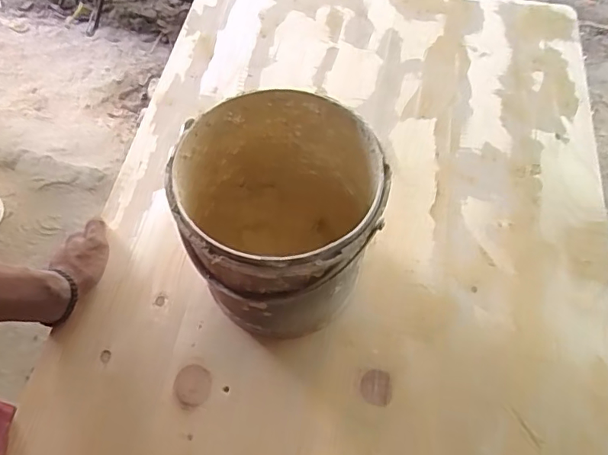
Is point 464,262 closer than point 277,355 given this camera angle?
No

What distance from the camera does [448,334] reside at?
540mm

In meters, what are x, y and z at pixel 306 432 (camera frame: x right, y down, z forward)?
(0.002, 0.199, 0.501)

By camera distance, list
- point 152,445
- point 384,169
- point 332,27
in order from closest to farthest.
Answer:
point 384,169
point 152,445
point 332,27

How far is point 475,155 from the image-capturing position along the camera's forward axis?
0.663 metres

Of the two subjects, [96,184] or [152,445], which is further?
[96,184]

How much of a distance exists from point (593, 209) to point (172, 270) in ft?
1.674

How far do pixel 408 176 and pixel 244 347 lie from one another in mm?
292

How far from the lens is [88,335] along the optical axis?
53.7 cm

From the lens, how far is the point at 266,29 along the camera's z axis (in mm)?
772

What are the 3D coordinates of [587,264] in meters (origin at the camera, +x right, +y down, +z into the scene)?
(0.322, 0.042, 0.594)

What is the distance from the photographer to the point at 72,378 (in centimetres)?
51.8

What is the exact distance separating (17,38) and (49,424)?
6.655 ft

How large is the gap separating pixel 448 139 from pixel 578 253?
0.674 ft

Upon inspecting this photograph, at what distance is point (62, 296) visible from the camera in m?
0.504

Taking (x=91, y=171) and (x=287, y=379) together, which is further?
(x=91, y=171)

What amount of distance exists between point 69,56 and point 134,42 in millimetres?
269

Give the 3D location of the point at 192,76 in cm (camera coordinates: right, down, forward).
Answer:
(-16.1, -21.8, 71.0)

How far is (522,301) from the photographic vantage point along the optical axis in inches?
22.24

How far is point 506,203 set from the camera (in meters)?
0.630

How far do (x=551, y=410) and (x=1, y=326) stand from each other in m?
1.364

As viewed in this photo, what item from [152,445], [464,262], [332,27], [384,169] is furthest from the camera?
[332,27]

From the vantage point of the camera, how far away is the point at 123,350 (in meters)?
0.534
